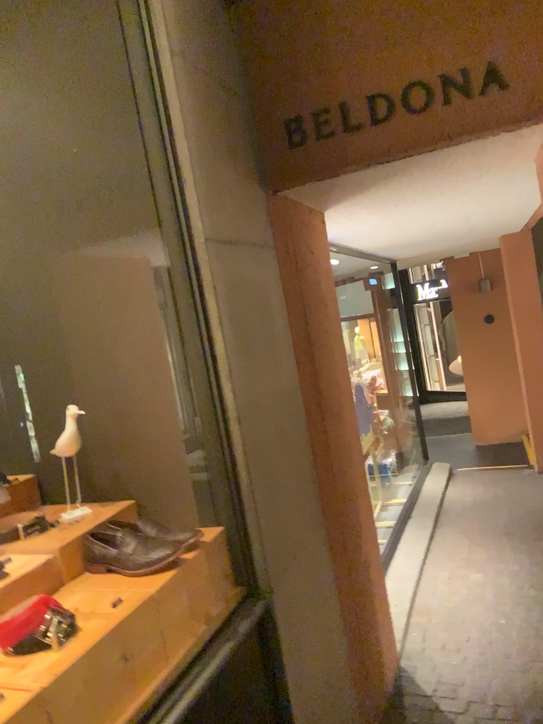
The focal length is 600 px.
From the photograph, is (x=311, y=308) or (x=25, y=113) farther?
(x=311, y=308)

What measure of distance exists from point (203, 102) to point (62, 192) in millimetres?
492

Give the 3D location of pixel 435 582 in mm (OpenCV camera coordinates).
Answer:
(1015, 1403, 3701)

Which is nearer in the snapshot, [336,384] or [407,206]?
[336,384]

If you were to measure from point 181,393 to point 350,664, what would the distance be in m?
1.31

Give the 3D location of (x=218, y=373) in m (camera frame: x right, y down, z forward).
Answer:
(-0.15, 0.05, 1.68)

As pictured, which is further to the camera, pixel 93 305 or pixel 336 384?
pixel 336 384

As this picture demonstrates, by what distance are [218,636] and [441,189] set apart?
2016 mm

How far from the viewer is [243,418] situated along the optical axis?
173 cm

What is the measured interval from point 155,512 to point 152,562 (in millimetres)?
329

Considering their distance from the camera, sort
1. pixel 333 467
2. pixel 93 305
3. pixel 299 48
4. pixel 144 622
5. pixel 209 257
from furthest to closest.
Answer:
pixel 333 467
pixel 299 48
pixel 93 305
pixel 209 257
pixel 144 622

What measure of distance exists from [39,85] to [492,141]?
1.42 metres

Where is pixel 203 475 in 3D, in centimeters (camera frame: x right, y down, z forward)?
(-19, 34, 171)

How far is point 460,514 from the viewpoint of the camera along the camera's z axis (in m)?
4.98

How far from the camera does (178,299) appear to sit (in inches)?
65.7

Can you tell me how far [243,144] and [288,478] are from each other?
1118 mm

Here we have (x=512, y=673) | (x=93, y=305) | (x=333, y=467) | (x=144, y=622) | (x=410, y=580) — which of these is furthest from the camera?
(x=410, y=580)

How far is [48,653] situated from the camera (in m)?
1.14

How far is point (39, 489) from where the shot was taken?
1.88 m

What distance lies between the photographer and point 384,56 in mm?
1916

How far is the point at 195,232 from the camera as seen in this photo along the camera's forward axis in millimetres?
1630

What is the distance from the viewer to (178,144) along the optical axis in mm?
1617

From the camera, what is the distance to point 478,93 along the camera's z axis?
72.7 inches
